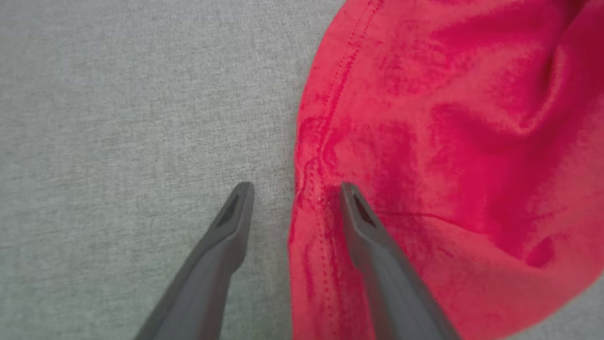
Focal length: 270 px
[request] From the viewpoint of this shot, is the point at (212,290) under 1.7 inches away?
Options: Yes | No
[reply] No
[request] I want to know how far the point at (472,57) is from the point at (212,290).
Options: 5.4 inches | 3.1 inches
[reply] 5.4 inches
[request] farther from camera: the point at (80,113) than the point at (358,256)?
Options: No | Yes
[reply] Yes
[request] How long would a straight line from the point at (358,256) to the point at (80,113) be?
Options: 26.0 inches | 5.5 inches | 15.4 inches | 9.2 inches
[reply] 5.5 inches
